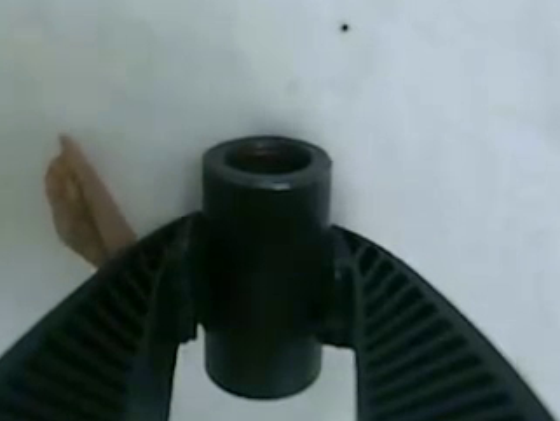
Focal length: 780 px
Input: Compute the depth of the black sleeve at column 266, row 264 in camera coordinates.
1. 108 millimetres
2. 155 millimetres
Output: 1. 108 millimetres
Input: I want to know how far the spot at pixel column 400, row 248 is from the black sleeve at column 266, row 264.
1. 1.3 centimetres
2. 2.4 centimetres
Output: 2. 2.4 centimetres
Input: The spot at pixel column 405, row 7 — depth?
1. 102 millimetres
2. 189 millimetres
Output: 1. 102 millimetres
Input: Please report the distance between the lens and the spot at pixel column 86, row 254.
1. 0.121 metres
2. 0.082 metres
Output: 1. 0.121 metres
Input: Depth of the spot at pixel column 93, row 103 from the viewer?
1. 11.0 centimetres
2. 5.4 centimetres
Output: 1. 11.0 centimetres
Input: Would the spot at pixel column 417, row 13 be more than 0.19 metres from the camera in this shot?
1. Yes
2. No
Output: 2. No
